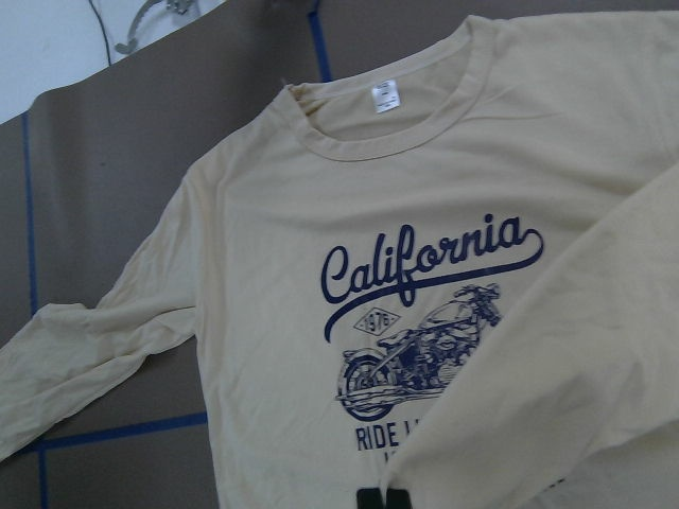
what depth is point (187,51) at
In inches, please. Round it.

20 in.

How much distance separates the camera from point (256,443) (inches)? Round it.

16 in.

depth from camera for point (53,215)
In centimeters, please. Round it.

56 cm.

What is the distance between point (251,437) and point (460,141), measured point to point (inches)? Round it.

12 in.

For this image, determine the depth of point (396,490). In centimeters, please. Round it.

19 cm.

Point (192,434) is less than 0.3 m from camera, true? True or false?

False.

